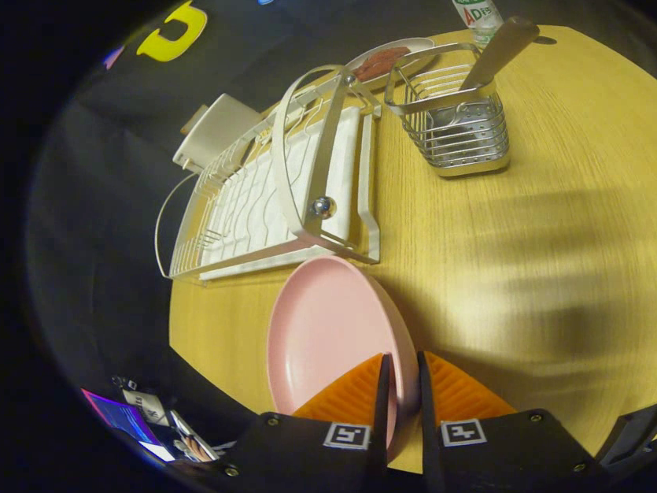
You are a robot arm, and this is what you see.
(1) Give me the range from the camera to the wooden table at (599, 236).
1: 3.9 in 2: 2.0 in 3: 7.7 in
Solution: 1
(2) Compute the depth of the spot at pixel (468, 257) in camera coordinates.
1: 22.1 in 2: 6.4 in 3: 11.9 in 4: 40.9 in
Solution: 2
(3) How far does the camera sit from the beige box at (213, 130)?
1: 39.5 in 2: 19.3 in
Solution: 2
